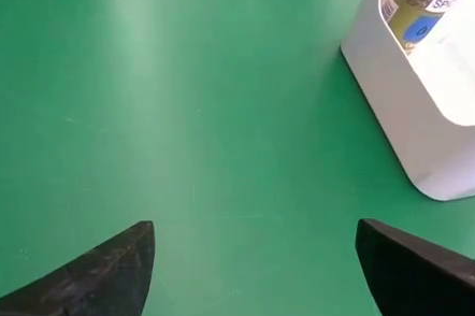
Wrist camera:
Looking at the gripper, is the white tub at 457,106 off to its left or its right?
Right
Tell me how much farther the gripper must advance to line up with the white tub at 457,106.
23cm
